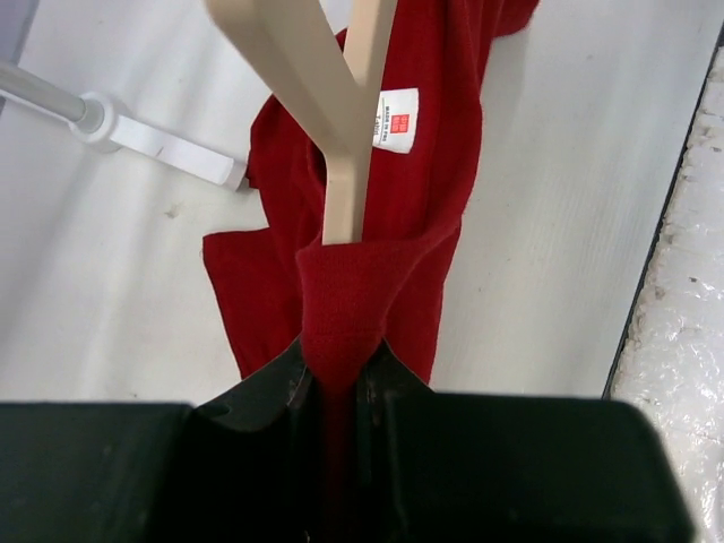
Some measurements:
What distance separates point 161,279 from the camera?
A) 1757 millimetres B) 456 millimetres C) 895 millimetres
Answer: B
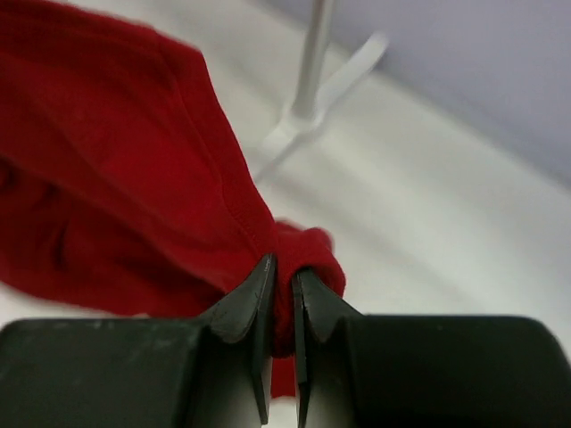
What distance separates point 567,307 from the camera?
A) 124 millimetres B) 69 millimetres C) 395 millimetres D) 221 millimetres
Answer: C
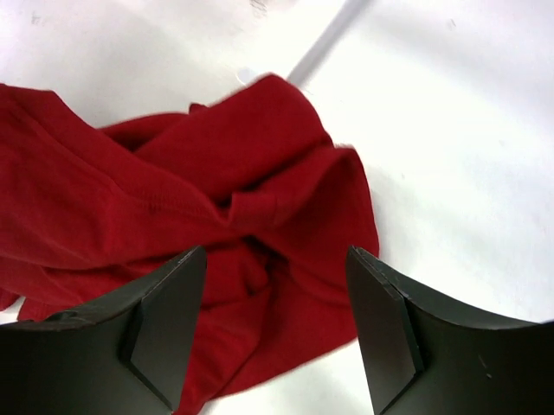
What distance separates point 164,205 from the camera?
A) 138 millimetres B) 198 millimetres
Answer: B
